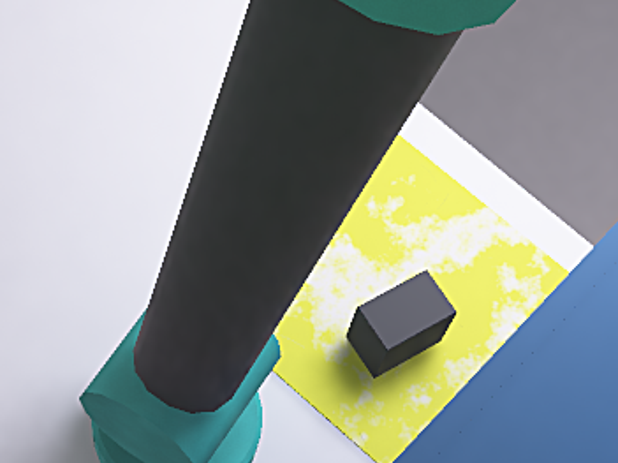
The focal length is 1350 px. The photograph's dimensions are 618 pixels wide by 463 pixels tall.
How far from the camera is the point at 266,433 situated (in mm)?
994

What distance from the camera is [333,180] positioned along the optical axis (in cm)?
53.4

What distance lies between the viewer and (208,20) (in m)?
1.153

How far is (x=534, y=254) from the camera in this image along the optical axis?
1.086 meters

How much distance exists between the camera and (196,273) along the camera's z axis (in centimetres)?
65.0

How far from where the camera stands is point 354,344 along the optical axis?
1023mm

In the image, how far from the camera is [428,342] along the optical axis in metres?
1.021

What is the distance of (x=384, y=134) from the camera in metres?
0.509

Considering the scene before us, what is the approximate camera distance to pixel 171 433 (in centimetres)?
83.1
